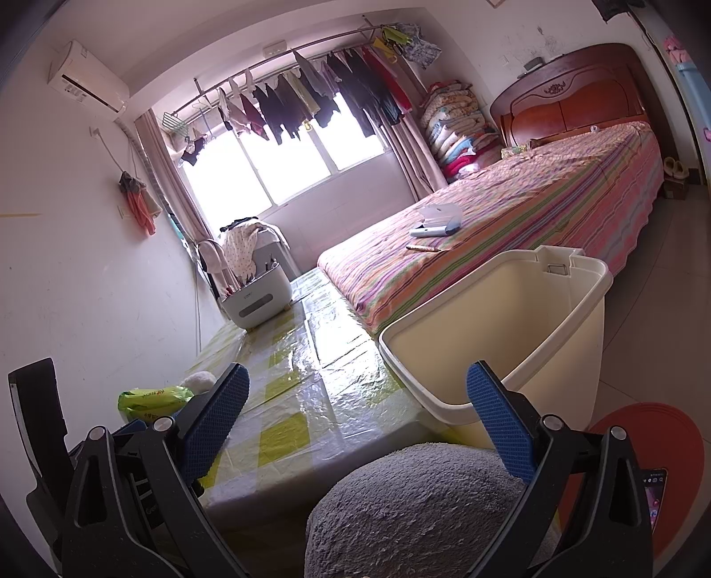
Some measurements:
Question: how far is the point at (329, 132) from the point at (441, 100) in real life
Roughly is fine.
Answer: About 1.3 m

Question: Need depth of the point at (329, 132) from the camera. Roughly is fine.
Answer: About 2.7 m

Question: depth from camera for the point at (386, 389)
Roughly is fine.
Answer: About 0.2 m

Question: Is the point at (201, 113) farther from the camera than the point at (460, 419)? Yes or no?
Answer: Yes

Question: Distance of the point at (441, 100) from camera < 4 m? Yes or no?
Answer: Yes

Question: How long would a straight line from the point at (201, 113) to the point at (386, 389) be? Roughly is fine.
Answer: About 3.0 m

Question: What's the camera depth reading for the point at (278, 228)? Roughly is fine.
Answer: About 2.5 m

